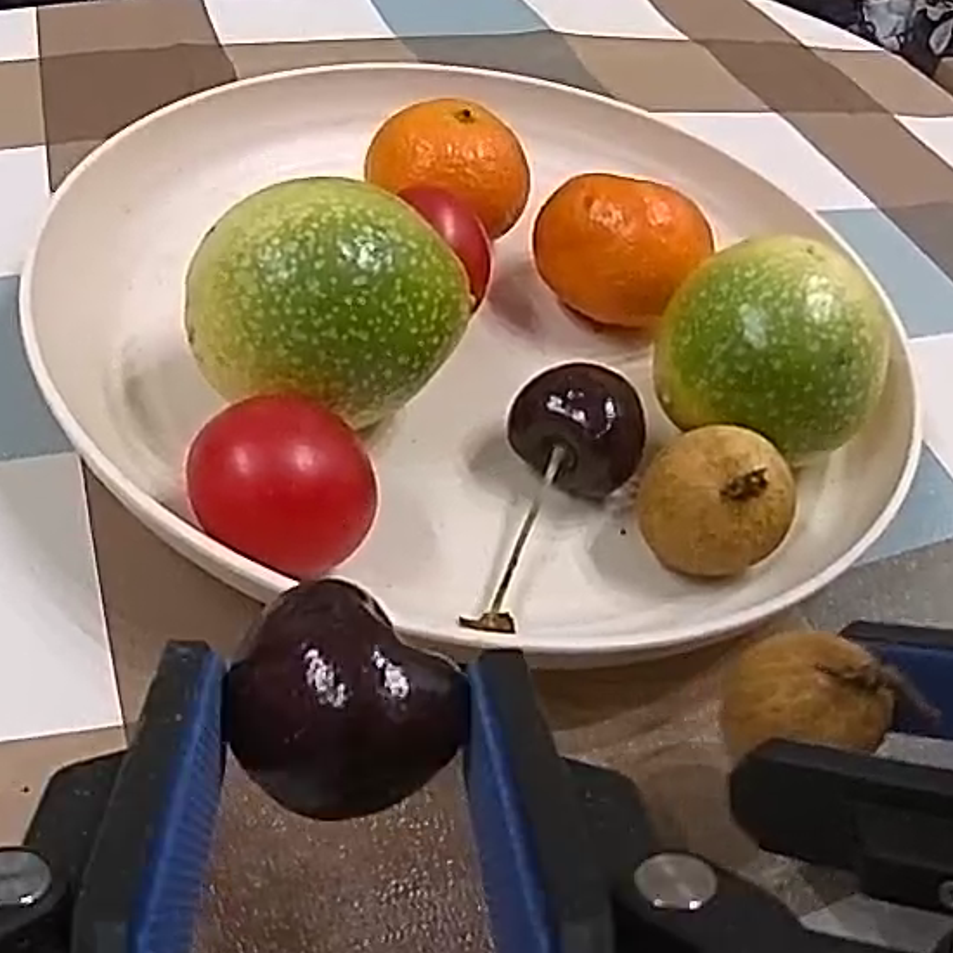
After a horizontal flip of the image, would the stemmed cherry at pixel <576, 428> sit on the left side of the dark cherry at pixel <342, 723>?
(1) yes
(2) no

(1)

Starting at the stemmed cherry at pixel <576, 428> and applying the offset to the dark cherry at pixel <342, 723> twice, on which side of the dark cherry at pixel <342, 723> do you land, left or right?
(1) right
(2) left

(2)

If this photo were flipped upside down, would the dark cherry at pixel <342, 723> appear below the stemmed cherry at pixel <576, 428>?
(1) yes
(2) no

(2)

